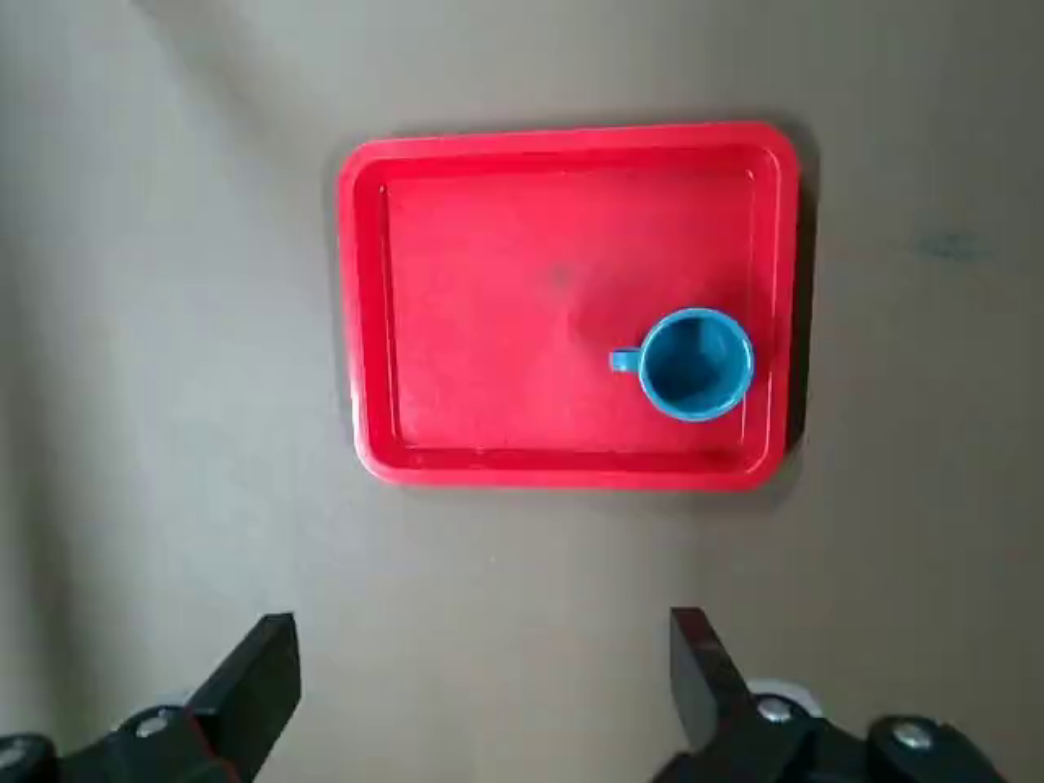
Where in 3D space is the blue cup, relative to the camera? Use the camera axes x right, y down, z forward and give the answer in m.
=> (0.131, -0.027, 0.488)
